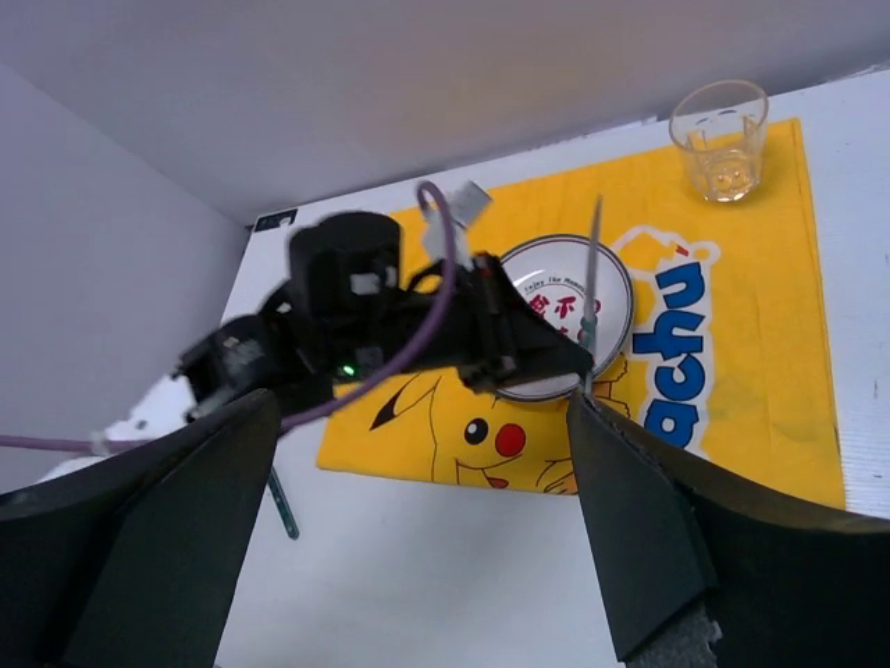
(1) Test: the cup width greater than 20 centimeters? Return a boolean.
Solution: False
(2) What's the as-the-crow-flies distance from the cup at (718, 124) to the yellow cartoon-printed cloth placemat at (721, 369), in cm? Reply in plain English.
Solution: I'd say 24.1 centimeters.
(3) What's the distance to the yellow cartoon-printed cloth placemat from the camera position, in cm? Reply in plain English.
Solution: 49.1 centimeters or so.
